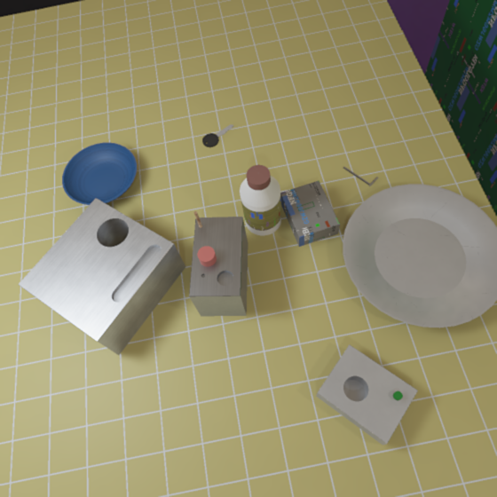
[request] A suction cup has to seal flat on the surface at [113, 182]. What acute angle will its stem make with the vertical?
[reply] ~0°
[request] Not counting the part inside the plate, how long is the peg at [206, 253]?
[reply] ~1.5 cm
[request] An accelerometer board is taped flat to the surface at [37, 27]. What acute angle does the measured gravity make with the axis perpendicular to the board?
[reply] ~0°
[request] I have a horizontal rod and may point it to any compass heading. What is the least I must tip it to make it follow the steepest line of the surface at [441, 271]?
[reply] ~0°
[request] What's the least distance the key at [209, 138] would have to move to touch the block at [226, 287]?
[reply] ~17.5 cm
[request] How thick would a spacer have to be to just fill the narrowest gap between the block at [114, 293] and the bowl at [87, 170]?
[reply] ~2.4 cm
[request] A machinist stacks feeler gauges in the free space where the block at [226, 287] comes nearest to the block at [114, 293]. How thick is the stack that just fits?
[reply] ~2.6 cm
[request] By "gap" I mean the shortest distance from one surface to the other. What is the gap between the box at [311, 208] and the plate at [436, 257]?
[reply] ~0.9 cm
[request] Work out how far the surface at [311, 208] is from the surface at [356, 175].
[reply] ~10.4 cm
